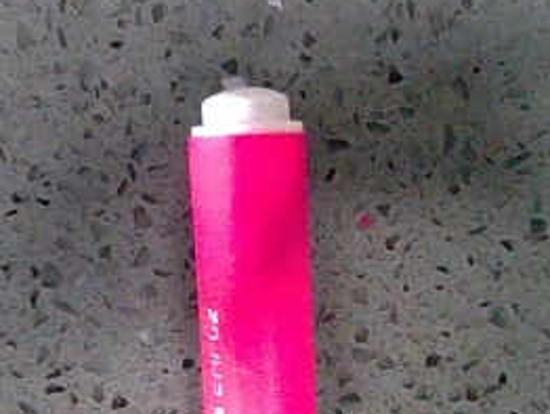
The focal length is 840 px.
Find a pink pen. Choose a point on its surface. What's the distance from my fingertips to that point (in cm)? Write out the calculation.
Where the fingertips would meet: pixel (234, 372), depth ≈ 10.0 cm
Pink pen: pixel (248, 154), depth ≈ 10.7 cm
Forward = object depth - fingertip depth = 10.7 - 10.0 = 0.7 cm
Right of the fingertips ≈ 0.2 cm
Down from the fingertips ≈ -2.6 cm
Straight-line distance = sqrt(forward^2 + right^2 + down^2) = sqrt(0.7^2 + 0.2^2 + (-2.6)^2) = 2.7 cm
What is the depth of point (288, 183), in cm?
10.9
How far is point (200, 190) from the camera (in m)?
0.111
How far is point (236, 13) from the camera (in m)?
0.118
